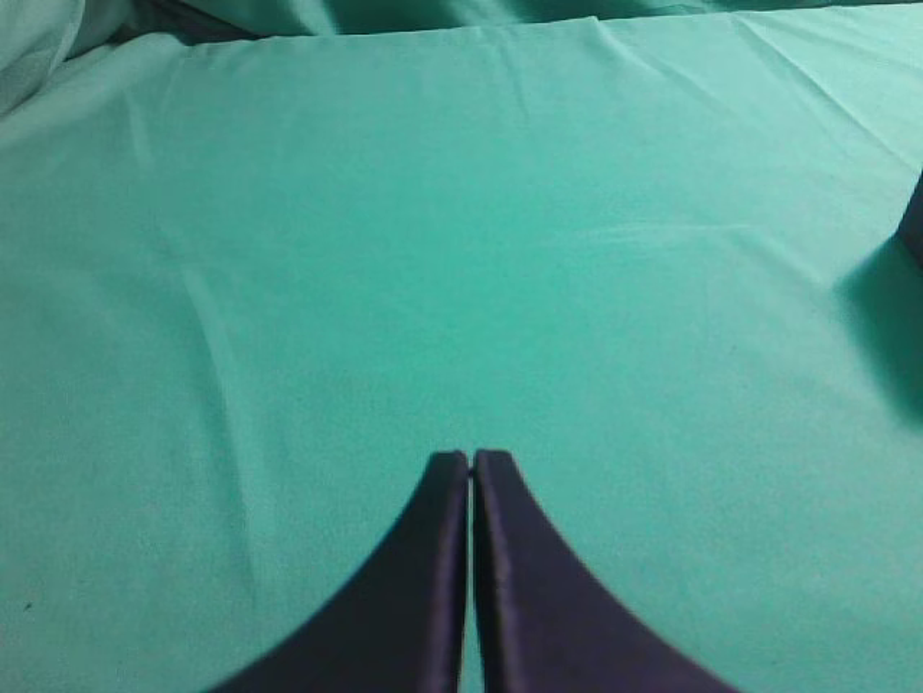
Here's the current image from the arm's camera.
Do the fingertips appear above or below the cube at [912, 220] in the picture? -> below
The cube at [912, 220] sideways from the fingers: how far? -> 22.9 centimeters to the right
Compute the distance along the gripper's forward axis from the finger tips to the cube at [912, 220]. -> 26.5 centimeters
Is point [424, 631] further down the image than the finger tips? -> yes
